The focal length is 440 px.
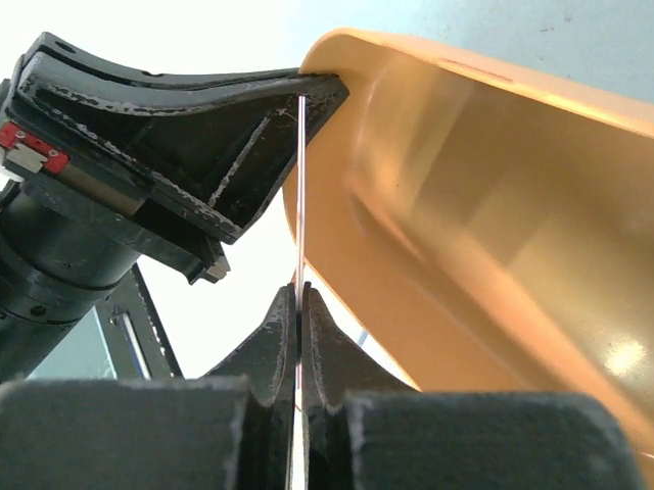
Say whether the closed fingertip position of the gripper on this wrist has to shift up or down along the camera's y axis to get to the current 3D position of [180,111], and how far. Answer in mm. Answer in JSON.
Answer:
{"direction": "up", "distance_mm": 65}

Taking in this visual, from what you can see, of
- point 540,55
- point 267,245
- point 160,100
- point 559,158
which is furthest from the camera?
point 267,245

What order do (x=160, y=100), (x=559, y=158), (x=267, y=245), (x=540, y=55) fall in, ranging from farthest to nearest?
(x=267, y=245) > (x=540, y=55) > (x=559, y=158) > (x=160, y=100)

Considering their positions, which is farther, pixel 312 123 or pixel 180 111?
pixel 312 123

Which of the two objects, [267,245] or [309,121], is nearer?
[309,121]

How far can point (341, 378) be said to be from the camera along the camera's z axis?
7.5 cm

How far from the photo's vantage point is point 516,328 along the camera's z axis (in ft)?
0.717

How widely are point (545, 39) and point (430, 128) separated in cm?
6.8

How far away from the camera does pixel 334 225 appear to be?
24.6cm

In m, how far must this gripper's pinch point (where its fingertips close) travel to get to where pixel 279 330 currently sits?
0.048

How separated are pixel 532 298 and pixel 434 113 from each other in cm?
10.1

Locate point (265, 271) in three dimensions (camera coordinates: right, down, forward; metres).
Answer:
(-0.051, 0.021, 0.355)

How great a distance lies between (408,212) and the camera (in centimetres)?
24.9

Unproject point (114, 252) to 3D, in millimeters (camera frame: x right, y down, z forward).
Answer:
(-85, 3, 172)

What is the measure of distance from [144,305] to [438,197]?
0.392 m

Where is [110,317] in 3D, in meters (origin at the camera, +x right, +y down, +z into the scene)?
(-0.283, 0.096, 0.560)

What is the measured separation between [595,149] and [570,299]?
6.7 cm

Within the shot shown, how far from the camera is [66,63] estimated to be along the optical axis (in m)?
0.153

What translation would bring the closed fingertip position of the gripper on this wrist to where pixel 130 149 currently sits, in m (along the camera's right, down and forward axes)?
(-0.062, -0.051, 0.006)

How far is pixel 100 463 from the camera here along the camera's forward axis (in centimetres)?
2.9

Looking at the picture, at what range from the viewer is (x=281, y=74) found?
0.188 metres

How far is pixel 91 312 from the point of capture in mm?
609

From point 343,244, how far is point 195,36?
0.321m

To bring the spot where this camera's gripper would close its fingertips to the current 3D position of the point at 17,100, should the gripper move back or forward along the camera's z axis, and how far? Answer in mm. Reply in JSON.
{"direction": "back", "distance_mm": 22}

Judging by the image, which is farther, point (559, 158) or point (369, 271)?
point (369, 271)

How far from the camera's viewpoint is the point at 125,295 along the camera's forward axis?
539 mm

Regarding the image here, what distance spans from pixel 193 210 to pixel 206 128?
0.034 metres
